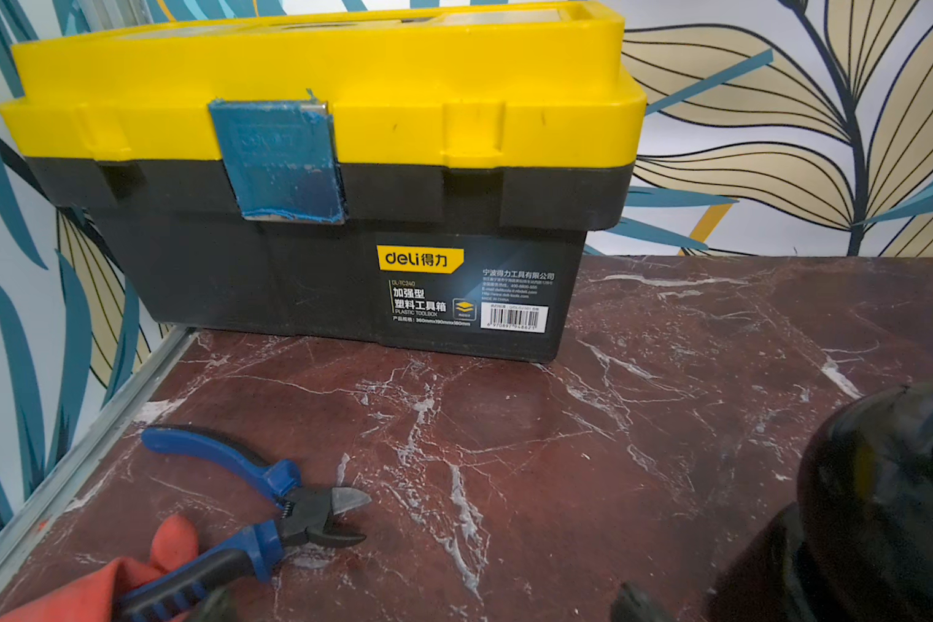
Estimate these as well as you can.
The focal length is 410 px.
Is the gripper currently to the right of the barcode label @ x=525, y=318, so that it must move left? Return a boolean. False
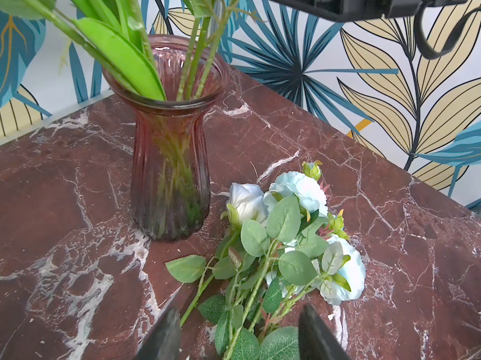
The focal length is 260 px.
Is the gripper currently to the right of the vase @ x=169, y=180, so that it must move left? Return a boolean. True
